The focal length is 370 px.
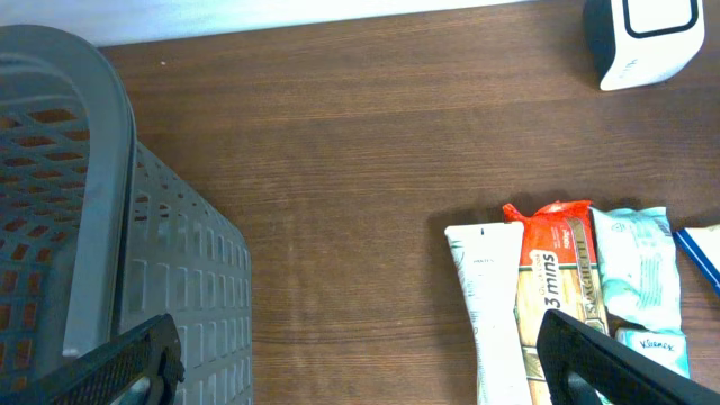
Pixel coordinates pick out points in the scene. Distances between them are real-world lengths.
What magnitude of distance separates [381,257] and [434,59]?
0.265m

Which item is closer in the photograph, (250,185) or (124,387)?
(124,387)

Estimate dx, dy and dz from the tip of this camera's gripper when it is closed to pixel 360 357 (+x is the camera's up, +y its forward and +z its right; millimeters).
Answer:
(-130, 294, -1)

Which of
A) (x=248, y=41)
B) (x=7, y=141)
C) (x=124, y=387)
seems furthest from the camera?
(x=248, y=41)

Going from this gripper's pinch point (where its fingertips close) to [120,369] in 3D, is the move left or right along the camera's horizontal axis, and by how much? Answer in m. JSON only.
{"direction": "left", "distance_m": 0.050}

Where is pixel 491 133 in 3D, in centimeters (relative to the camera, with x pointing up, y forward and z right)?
(8.5, 43.9, 15.5)

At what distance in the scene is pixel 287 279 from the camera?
418 mm

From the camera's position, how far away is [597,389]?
0.070 meters

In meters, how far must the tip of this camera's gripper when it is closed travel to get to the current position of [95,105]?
0.156

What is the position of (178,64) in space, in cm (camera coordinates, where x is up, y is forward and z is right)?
(19.6, 51.2, -25.9)

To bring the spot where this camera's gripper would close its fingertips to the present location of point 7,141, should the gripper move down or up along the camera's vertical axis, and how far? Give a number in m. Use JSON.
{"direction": "up", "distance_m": 0.076}

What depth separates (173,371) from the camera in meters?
0.096

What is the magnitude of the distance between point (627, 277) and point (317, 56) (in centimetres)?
43.9

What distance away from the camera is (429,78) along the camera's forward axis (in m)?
0.467

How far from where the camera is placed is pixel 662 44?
38.0cm

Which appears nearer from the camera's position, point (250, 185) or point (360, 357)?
point (360, 357)

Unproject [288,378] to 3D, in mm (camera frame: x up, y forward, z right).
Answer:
(-188, 391, -79)

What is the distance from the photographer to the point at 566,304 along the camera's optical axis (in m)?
0.348

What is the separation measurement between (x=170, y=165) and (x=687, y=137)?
0.625 meters

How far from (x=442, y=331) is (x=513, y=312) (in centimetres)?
7.6

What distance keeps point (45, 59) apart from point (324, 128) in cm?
30.9

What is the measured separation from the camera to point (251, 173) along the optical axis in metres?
0.457

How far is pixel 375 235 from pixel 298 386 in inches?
7.15

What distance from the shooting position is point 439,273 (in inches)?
15.87

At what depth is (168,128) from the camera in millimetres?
486

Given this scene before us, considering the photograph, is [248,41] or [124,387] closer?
[124,387]

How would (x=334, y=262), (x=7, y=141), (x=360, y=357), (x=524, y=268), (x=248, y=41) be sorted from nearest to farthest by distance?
(x=7, y=141) → (x=524, y=268) → (x=360, y=357) → (x=334, y=262) → (x=248, y=41)
